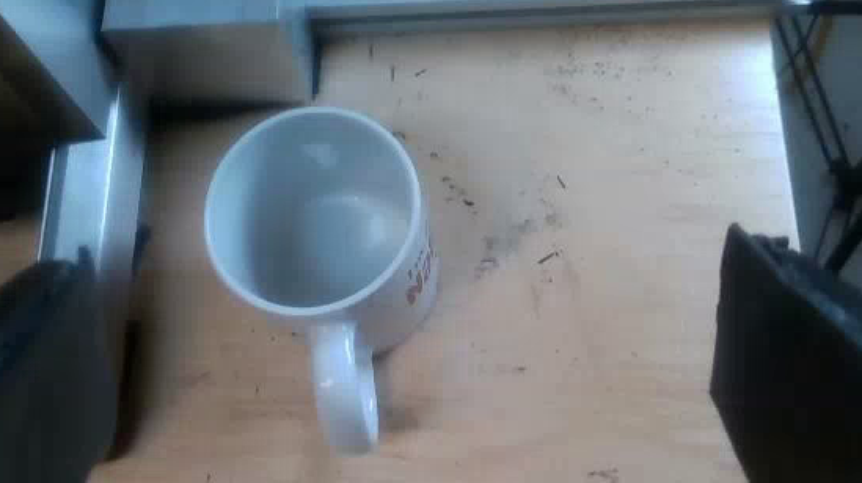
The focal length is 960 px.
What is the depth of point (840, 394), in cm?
8.6
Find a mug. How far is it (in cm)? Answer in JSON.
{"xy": [314, 215], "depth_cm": 44.6}
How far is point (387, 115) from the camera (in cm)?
47.9
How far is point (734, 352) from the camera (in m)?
0.107
